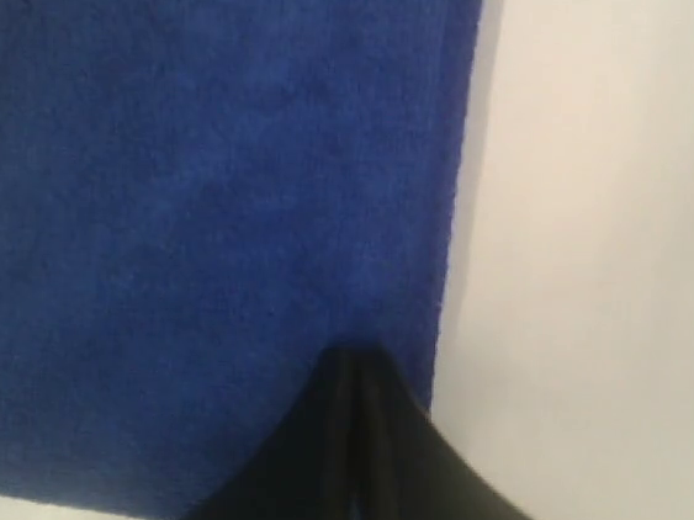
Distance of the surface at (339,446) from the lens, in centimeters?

8.3 cm, roughly.

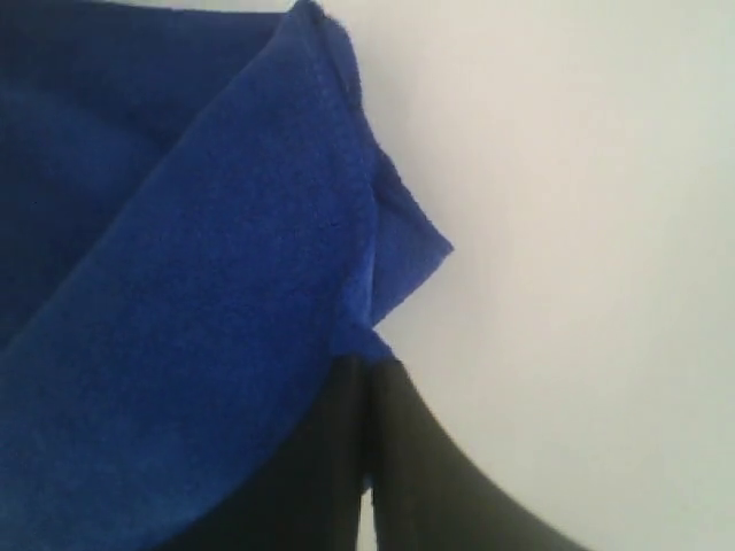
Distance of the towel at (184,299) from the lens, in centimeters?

15.5 cm, roughly.

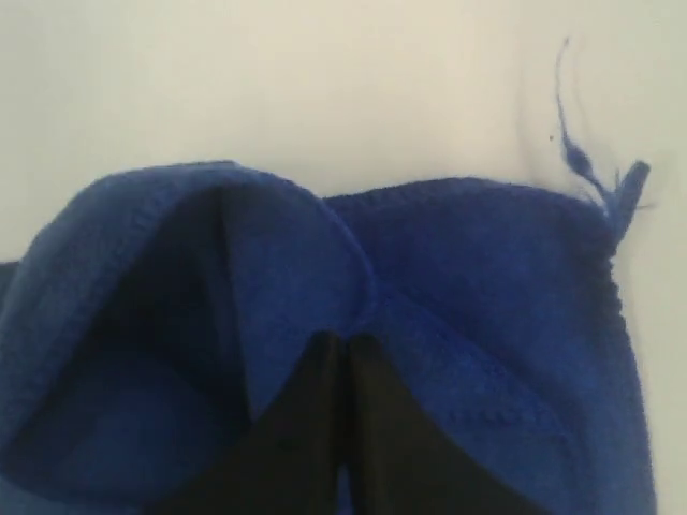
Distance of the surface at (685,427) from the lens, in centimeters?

13.9 cm, roughly.

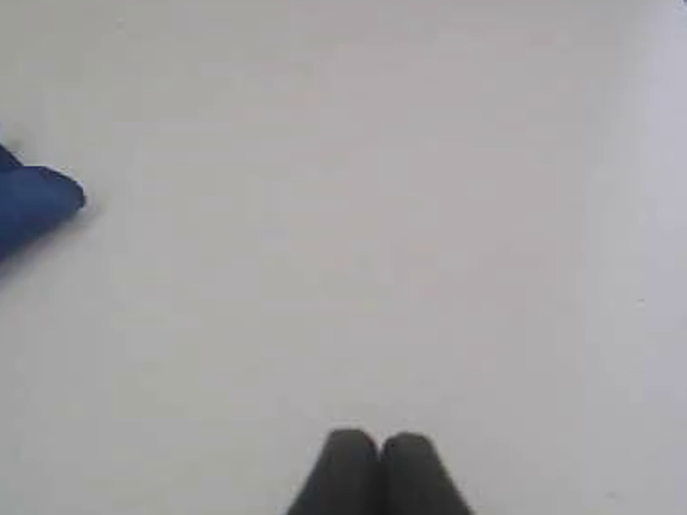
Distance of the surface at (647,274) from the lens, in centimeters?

40.5 cm, roughly.

